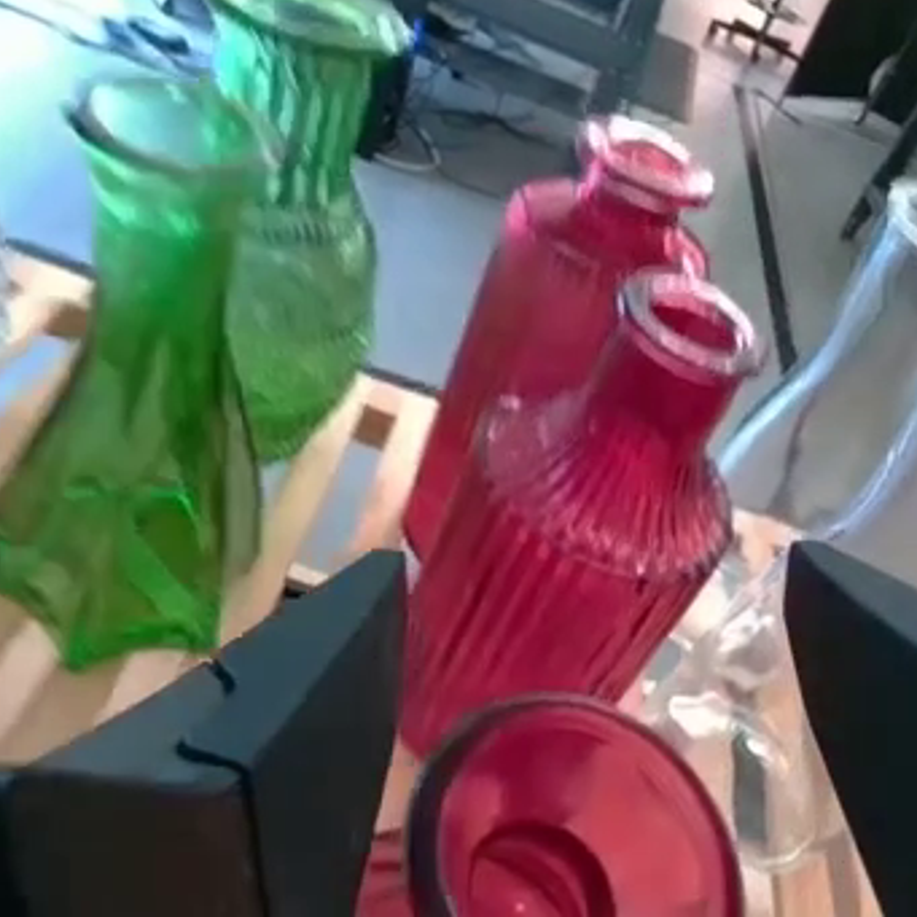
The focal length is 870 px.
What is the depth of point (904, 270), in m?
0.204
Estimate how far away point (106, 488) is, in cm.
19.0
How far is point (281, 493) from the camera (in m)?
0.265
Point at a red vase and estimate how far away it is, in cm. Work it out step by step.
Pixel: (555, 810)
Edges: (412, 805), (716, 805)
Span in pixels = 716 − 412 = 304 px
True span ≈ 4.0 cm
Distance = focal length × true span / span in pixels = 870 × 4.0 / 304 = 11.4 cm
